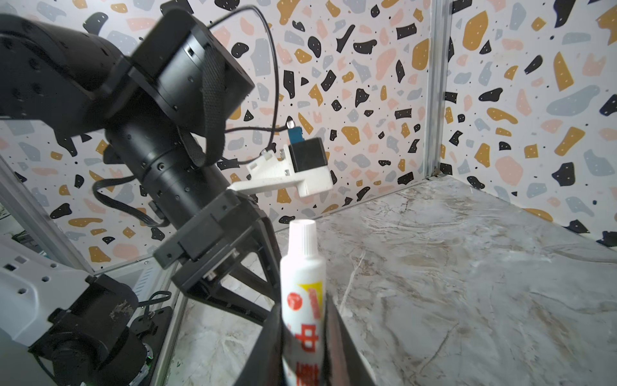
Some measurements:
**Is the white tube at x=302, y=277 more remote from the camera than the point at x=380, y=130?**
No.

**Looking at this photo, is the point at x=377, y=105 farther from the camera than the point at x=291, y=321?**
Yes.

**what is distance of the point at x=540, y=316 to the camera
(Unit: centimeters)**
28.3cm, roughly.

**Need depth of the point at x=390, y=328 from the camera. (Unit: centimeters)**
It's about 30.7cm away.

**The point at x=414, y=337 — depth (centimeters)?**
29.2cm, roughly.

